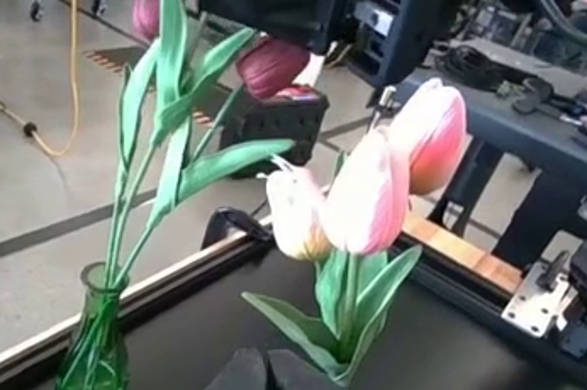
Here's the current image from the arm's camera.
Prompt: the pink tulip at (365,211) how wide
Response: 28 mm.

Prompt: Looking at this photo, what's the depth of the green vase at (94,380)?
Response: 461 mm.

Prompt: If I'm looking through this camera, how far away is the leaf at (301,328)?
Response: 239 mm.

